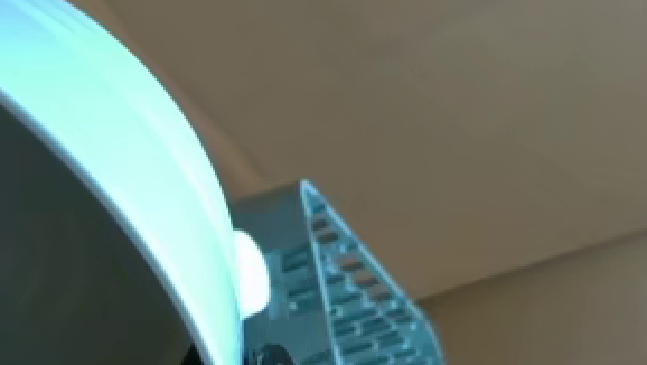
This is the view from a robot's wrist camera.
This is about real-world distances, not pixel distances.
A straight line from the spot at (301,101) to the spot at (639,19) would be 0.378 meters long.
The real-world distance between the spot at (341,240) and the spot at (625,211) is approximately 0.603 meters.
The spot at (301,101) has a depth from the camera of 0.826 meters.
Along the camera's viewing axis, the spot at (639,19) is 0.820 meters out.
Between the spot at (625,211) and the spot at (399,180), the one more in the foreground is the spot at (399,180).
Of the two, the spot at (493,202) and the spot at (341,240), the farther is the spot at (493,202).
